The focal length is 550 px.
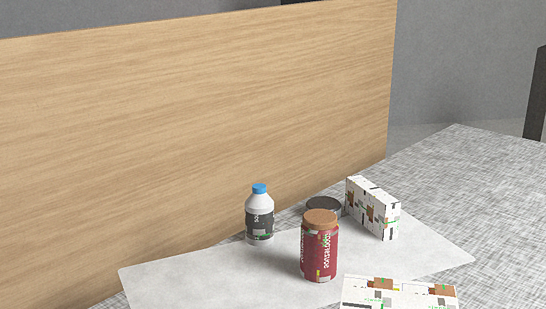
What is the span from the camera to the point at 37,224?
1.18 metres

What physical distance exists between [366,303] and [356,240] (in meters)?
0.23

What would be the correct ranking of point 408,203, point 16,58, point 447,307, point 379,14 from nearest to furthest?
point 447,307 < point 16,58 < point 408,203 < point 379,14

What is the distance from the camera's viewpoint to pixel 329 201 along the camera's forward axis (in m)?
1.31

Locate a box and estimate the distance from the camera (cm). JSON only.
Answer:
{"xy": [372, 207], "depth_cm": 121.9}

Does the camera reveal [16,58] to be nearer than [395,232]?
Yes

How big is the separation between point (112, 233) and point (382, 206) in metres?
0.65

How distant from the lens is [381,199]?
3.914ft

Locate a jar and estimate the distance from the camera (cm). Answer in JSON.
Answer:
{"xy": [319, 245], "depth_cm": 101.7}

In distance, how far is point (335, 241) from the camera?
1031 mm

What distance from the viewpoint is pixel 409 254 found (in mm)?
1150

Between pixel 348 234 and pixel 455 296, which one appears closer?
pixel 455 296

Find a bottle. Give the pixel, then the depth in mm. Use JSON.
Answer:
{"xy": [259, 217], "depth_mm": 1156}

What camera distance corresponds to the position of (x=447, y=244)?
3.893 feet

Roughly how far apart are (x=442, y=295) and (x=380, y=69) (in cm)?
120.1

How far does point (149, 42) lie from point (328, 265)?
660mm

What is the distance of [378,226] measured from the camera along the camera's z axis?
1.21 meters

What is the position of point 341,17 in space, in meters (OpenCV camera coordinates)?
(0.226, -0.453, 1.800)

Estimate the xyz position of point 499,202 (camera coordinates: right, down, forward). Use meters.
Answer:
(0.574, 0.121, 1.382)

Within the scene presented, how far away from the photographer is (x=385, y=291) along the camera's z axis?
1028mm
